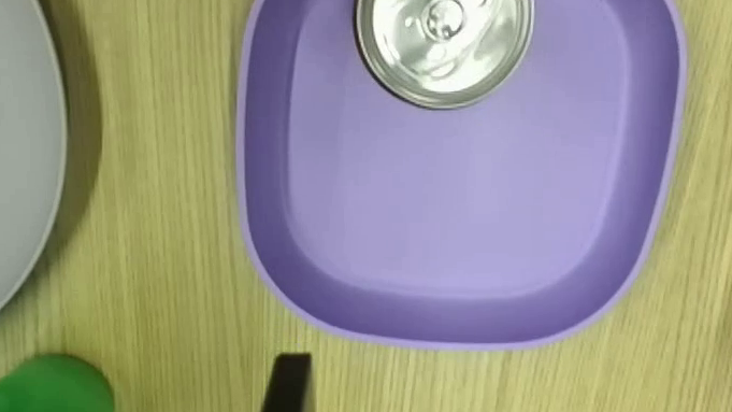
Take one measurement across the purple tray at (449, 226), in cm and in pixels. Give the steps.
Actual size ≈ 18.5 cm
Opposite edges: (237, 113), (675, 144)
Size in pixels = √((675 − 237)² + (144 − 113)²) = 439 px
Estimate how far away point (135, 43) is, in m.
0.34
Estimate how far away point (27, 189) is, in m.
0.36
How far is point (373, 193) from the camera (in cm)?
36.5
